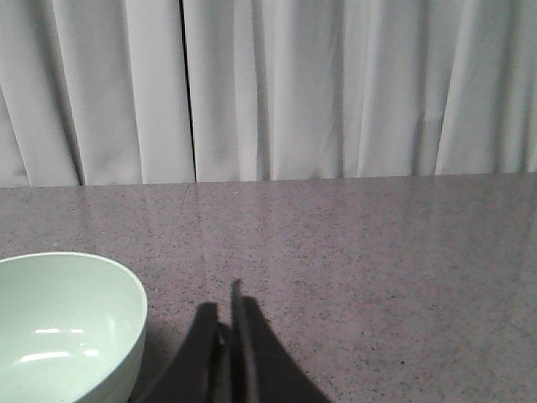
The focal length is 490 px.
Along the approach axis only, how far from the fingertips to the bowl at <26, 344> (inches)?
10.4
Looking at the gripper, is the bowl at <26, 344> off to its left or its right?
left
